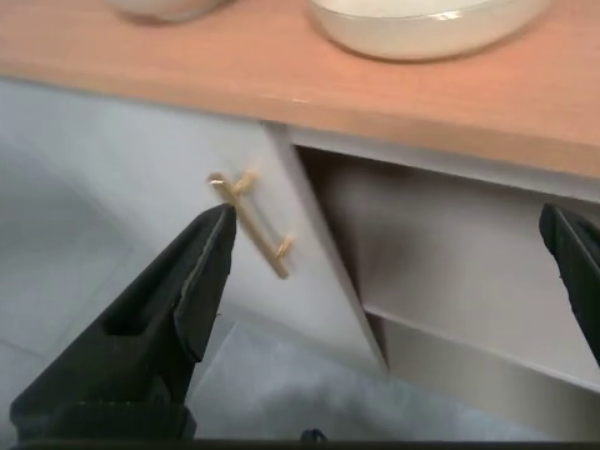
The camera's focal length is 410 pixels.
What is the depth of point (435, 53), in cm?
18.9
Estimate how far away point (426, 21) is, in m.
0.175
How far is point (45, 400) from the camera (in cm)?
6.1
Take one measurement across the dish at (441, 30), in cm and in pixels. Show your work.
True size ≈ 9.7 cm
Endpoints: (323, 30), (518, 30)
Size in the image = 518 - 323 = 195 px
